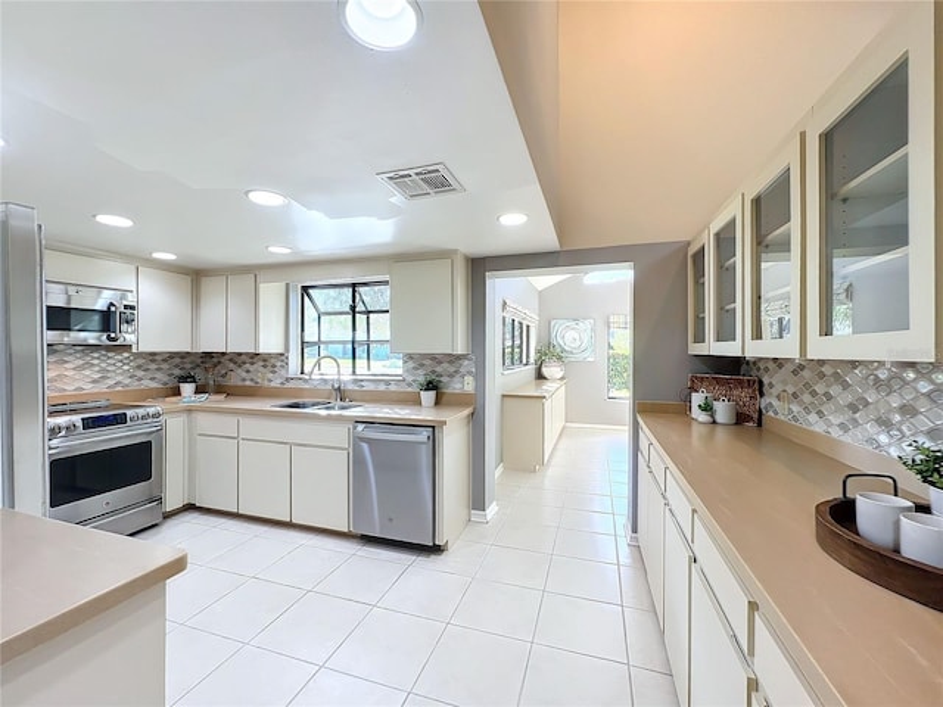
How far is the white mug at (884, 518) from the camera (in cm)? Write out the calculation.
Edges: (855, 510), (914, 510)
Physical span ≈ 13.3 cm
Span in pixels = 914 - 855 = 59 px
Focal length ≈ 390 px
Depth = focal length * physical span / span in pixels = 390 * 13.3 / 59 = 87.9 cm
